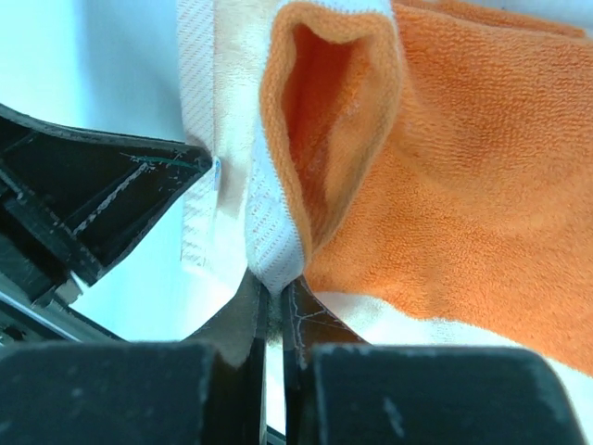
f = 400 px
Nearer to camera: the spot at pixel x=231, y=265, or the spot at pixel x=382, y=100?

the spot at pixel x=382, y=100

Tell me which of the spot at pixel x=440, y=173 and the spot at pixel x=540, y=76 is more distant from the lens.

the spot at pixel x=440, y=173

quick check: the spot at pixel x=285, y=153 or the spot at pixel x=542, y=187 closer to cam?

the spot at pixel x=285, y=153

